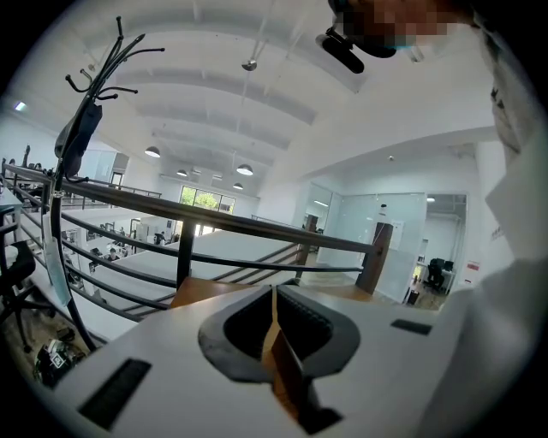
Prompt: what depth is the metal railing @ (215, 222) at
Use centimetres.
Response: 55.0

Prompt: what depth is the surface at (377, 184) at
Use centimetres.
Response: 276.1

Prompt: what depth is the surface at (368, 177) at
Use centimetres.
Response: 298.6

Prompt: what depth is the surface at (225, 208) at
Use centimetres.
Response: 559.1

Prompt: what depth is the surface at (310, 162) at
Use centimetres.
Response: 262.4

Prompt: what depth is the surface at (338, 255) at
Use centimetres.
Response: 352.0

